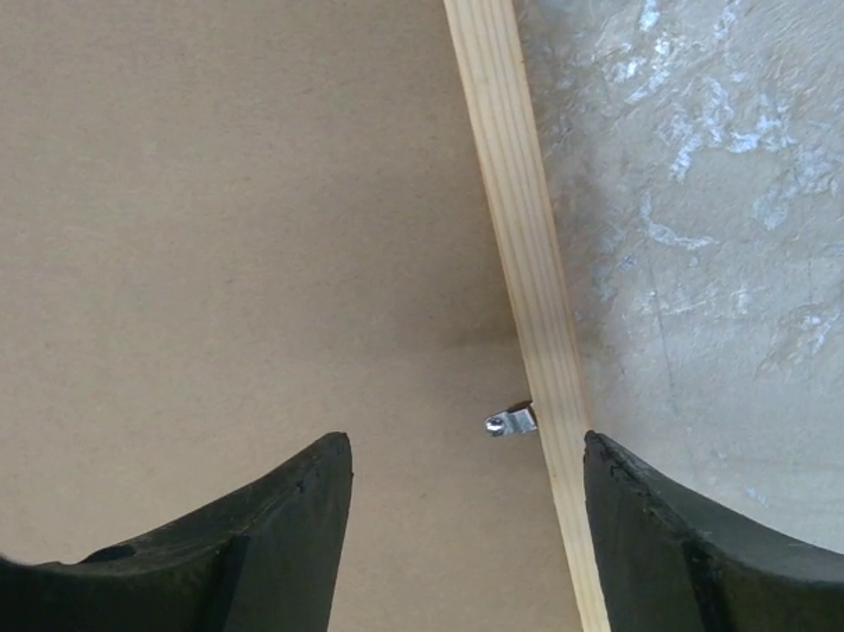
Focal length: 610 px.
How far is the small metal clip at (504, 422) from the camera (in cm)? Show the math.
Physical size ≈ 1.6 cm
Endpoints: (487, 428), (533, 414)
Size in pixels = √((533 - 487)² + (428 - 414)²) = 48 px
Distance from the camera = focal length · physical size / size in pixels = 610 · 1.6 / 48 = 20.3 cm
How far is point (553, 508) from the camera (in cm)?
20.8
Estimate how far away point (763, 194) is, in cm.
16.0
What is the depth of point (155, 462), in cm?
21.3
